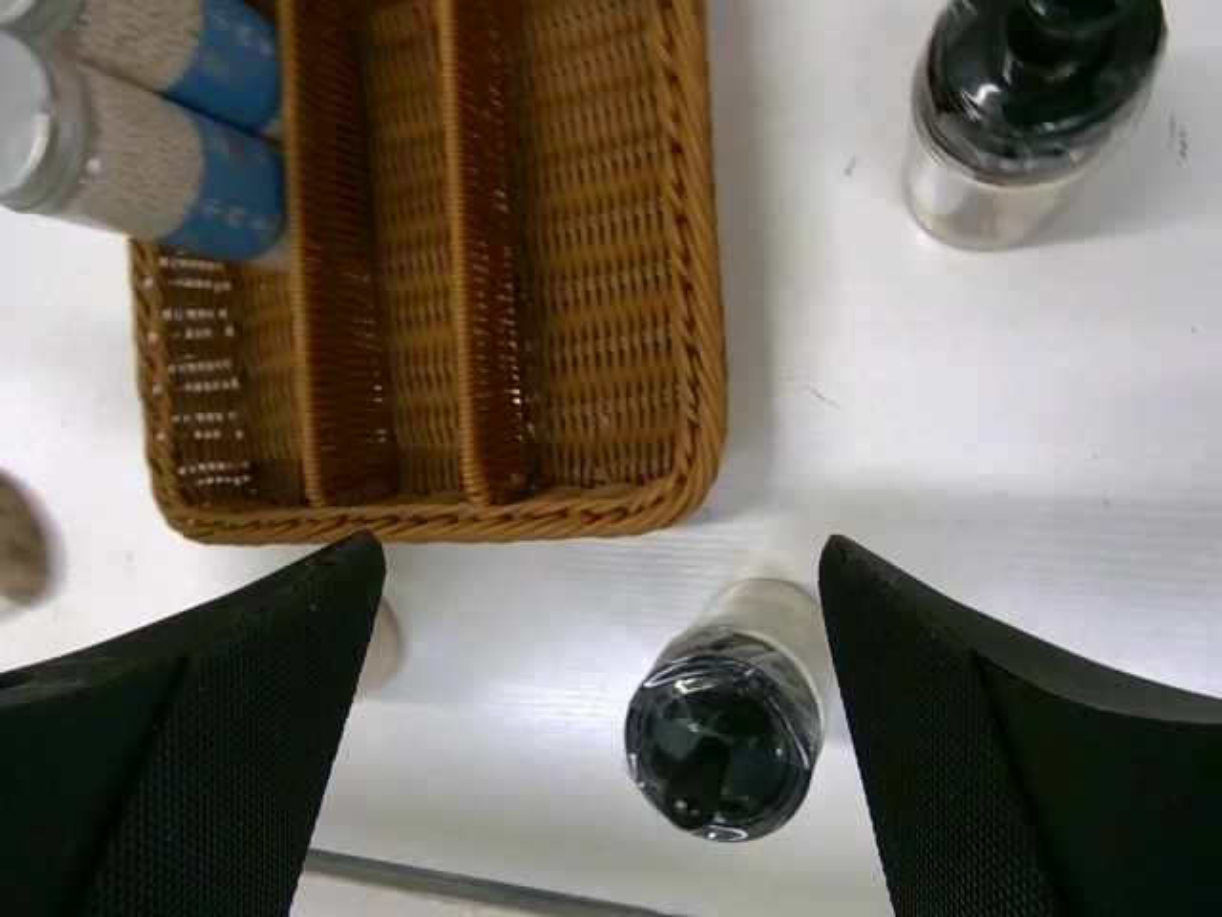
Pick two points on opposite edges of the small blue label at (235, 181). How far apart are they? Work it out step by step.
Actual size: about 5.5 cm
Opposite edges: (216, 256), (248, 136)
Apparent size = sqrt((248 - 216)^2 + (256 - 136)^2) = 124 px
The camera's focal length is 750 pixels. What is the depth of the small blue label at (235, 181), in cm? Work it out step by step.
Depth = focal length * actual size / apparent size = 750 * 5.5 / 124 = 33.3 cm
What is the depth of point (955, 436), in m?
0.31
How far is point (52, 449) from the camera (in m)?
0.48
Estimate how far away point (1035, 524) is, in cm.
29.8
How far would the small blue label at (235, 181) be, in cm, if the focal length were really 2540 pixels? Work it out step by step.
Depth = focal length * actual size / apparent size = 2540 * 5.5 / 124 = 112.7 cm
